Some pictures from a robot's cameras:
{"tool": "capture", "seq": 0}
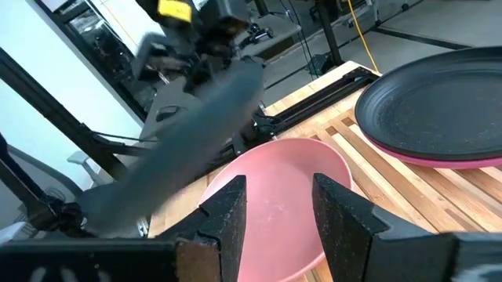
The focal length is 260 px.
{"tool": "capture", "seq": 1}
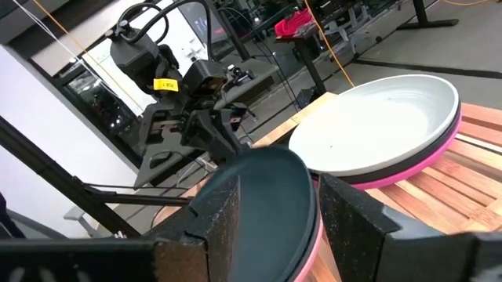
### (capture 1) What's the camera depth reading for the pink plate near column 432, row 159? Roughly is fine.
I'd say 24 cm.

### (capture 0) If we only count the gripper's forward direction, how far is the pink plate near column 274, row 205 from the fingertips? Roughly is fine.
The pink plate near column 274, row 205: 17 cm.

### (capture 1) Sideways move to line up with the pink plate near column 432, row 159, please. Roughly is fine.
About 16 cm right.

